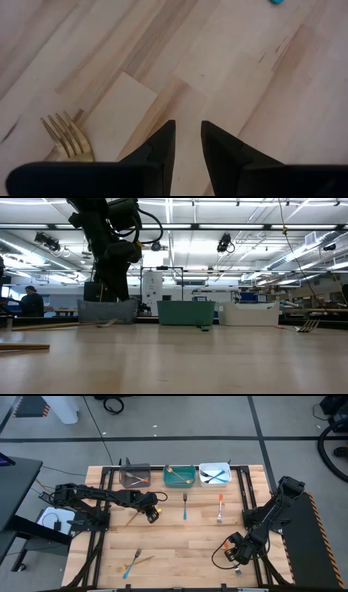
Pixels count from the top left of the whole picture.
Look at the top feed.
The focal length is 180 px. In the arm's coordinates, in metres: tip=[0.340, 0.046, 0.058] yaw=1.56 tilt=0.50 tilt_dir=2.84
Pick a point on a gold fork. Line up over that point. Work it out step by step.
Gold fork: at (67, 138)
Going straight down, the gripper lands at: (175, 127)
Error right in the picture ≈ -0.100 m
Error up in the picture ≈ -0.009 m
Picture right, in the arm's axes = (cos(yaw), sin(yaw)) = (cos(1.56), sin(1.56)) = (0.011, 1.000)
Picture up, in the arm's axes = (-sin(yaw), cos(yaw)) = (-1.000, 0.011)
Move = error right * picture right + error up * picture up = -0.100 * (0.011, 1.000) + (-0.009) * (-1.000, 0.011) = (0.008, -0.100) m
New position = tip + move = (0.340, 0.046) + (0.008, -0.100) = (0.348, -0.054) m
Length of the move = sqrt(0.008^2 + (-0.100)^2) = 0.100 m
Already lined up (within 0.02 m)? 0.100 >= 0.02, so no
